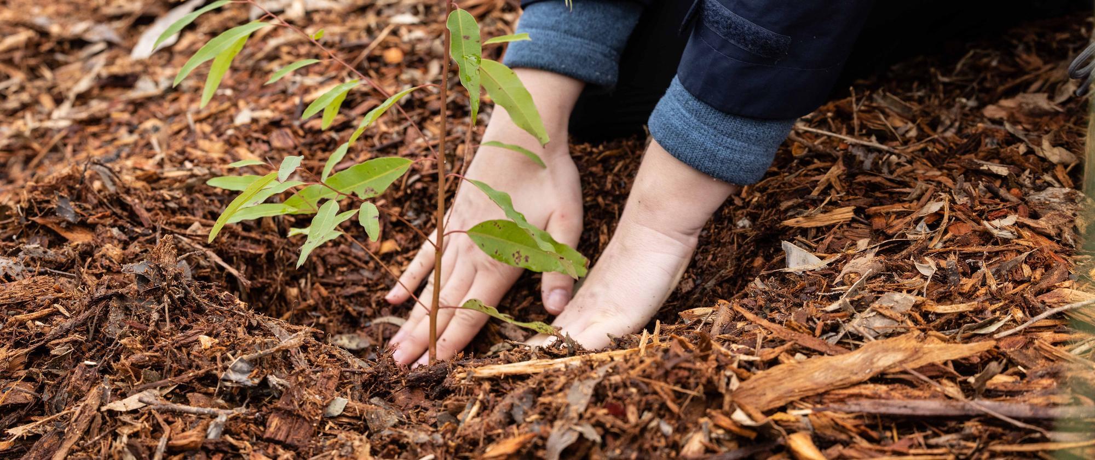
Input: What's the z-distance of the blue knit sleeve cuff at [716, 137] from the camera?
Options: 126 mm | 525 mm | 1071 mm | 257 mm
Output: 525 mm
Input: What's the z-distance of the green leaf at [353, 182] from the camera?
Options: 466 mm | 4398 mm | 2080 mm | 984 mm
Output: 466 mm
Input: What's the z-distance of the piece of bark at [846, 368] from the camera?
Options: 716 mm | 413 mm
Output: 413 mm
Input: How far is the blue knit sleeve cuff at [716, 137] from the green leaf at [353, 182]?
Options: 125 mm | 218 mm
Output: 218 mm
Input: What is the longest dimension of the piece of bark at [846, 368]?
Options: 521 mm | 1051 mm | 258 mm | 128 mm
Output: 128 mm
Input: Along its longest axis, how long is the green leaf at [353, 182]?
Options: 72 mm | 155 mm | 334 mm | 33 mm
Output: 72 mm
